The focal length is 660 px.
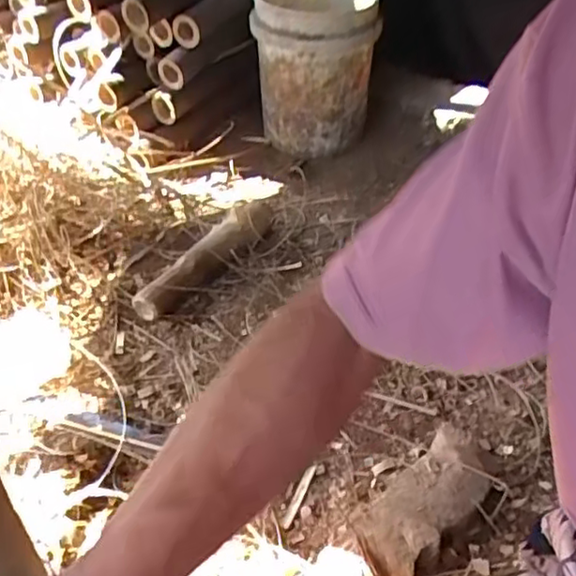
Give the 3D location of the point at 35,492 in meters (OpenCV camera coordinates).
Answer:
(-0.357, 0.288, 0.930)

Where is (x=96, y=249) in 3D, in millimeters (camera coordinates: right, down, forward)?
(-398, -81, 1367)

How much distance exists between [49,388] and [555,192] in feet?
3.190

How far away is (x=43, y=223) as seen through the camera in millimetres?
1287

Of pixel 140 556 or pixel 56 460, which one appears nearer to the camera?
pixel 140 556

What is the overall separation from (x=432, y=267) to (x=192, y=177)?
1.299 metres

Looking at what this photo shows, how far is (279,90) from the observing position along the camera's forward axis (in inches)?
61.86

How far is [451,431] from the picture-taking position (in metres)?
0.953

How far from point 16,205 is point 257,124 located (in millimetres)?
710

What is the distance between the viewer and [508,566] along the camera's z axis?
0.841 metres

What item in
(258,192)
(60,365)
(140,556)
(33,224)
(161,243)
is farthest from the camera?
(258,192)

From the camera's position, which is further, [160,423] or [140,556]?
[160,423]

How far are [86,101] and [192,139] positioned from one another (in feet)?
0.865

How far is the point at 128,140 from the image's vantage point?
1.606 metres

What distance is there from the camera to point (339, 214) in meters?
1.428

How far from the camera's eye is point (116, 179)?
147.2cm

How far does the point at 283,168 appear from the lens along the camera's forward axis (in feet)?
5.460

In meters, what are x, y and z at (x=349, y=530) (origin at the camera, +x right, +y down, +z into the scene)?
(0.080, 0.316, 0.856)

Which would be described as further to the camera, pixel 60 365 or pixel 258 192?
pixel 258 192

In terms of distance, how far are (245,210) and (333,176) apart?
355 mm

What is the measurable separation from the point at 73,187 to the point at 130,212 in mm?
128

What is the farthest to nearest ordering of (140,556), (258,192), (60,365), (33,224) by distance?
(258,192)
(33,224)
(60,365)
(140,556)

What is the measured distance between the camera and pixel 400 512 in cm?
86.5
